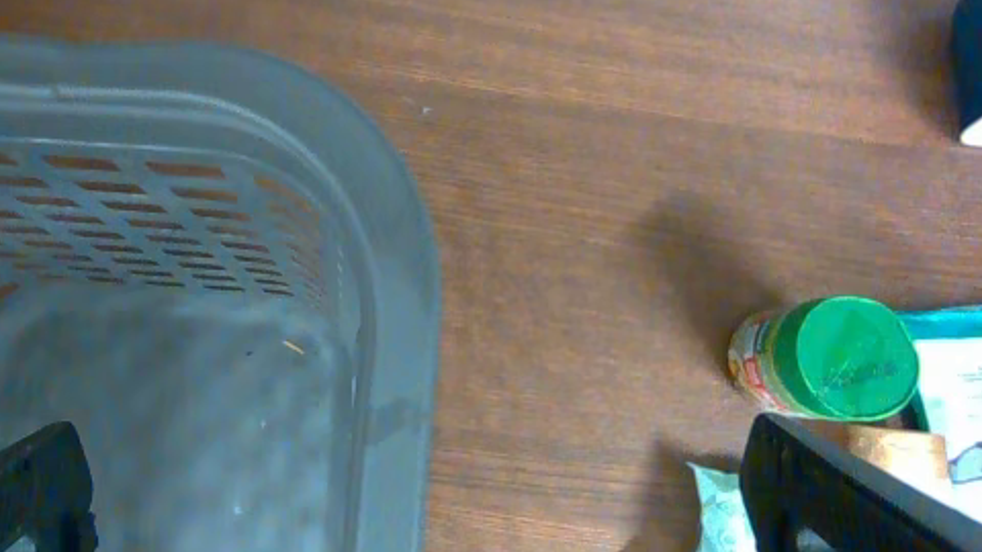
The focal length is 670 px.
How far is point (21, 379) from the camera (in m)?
0.401
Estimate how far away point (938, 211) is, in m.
0.463
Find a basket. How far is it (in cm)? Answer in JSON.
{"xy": [101, 240], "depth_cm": 31.0}
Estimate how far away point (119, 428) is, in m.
0.395
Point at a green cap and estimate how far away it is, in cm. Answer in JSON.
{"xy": [847, 354], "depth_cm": 35.4}
